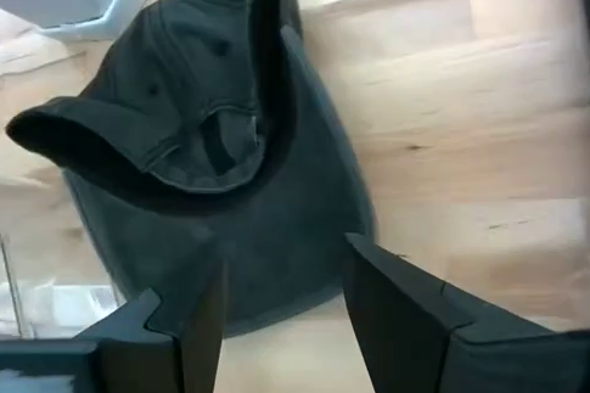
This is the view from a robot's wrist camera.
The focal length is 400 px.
[INFO] forward reach from fingertips to the dark hat at (x=197, y=142): 5.7 in
[INFO] required lateral move for the dark hat at (x=197, y=142): Left
